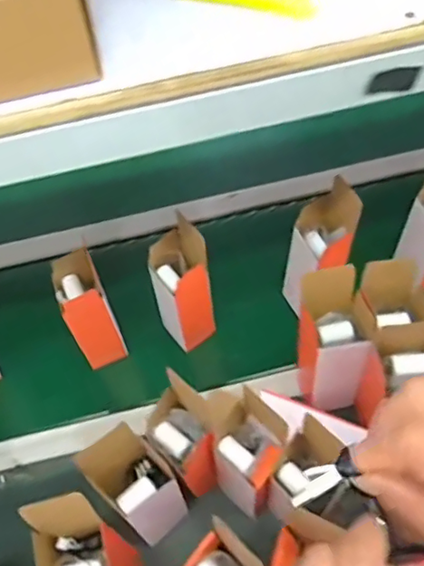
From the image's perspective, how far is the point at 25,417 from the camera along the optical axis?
3.510 feet

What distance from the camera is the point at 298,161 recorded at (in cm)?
130.0

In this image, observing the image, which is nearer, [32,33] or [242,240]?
[32,33]

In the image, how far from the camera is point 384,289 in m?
0.679

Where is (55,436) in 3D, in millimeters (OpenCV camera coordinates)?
(-225, 221, 808)

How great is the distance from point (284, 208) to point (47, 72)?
69.9 centimetres

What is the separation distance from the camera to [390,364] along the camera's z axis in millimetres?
620

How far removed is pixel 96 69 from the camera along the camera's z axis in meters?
0.350

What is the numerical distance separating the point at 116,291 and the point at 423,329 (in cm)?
54.1

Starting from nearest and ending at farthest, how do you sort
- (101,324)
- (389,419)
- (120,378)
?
(389,419)
(101,324)
(120,378)

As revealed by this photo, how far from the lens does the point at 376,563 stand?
282mm

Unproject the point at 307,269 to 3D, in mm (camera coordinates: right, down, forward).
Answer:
(127, -18, 749)

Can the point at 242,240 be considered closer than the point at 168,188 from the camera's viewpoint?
Yes

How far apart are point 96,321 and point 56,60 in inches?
16.88

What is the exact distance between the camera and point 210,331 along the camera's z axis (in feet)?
2.686

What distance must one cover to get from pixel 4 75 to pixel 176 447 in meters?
0.420

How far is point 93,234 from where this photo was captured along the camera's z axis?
97.4cm

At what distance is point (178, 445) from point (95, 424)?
0.246 metres

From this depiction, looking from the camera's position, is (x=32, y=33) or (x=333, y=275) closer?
(x=32, y=33)

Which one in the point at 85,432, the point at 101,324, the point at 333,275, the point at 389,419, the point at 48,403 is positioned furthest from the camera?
the point at 48,403

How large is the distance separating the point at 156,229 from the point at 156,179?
0.456m

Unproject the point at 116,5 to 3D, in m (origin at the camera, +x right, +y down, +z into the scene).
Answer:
(-0.070, -0.202, 0.398)

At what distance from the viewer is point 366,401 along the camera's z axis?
0.753 meters
